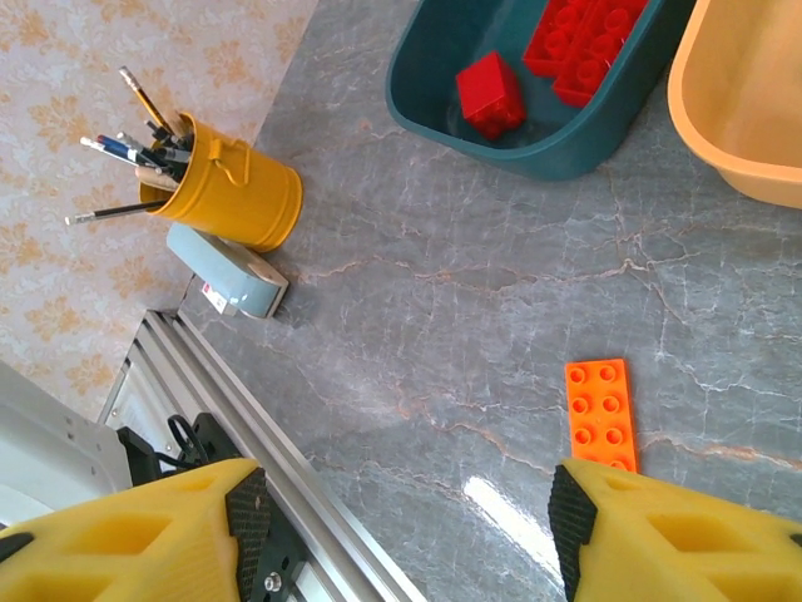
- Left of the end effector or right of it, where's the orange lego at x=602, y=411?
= right
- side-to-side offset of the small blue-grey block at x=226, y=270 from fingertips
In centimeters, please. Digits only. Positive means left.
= 16.2
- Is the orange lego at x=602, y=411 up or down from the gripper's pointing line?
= down
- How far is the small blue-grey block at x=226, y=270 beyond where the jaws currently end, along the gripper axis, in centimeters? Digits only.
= 33.6
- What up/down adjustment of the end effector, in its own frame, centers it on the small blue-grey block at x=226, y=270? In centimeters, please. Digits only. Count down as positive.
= 9.8
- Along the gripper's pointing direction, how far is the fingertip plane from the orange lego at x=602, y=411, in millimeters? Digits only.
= 135
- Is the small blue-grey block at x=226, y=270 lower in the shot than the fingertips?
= no
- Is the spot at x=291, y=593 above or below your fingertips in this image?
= below
